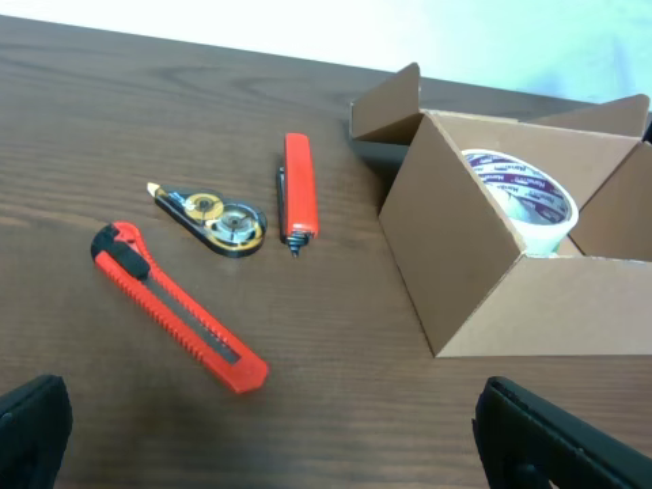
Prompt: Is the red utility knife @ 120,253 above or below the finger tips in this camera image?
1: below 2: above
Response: 2

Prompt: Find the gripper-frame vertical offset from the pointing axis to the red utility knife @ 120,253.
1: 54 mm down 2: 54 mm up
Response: 1

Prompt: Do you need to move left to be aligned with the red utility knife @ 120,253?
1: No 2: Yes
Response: 2

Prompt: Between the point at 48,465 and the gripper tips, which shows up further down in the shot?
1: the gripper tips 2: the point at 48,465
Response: 2

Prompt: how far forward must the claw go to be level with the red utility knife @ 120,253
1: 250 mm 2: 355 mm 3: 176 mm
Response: 3

